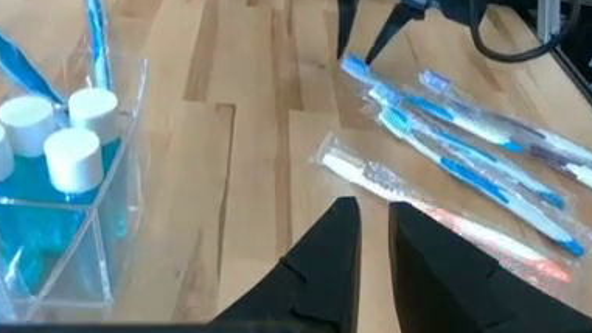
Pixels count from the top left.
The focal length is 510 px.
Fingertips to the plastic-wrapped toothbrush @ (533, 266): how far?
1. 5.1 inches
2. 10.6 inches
2. 10.6 inches
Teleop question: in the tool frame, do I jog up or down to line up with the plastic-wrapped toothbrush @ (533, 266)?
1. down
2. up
1. down
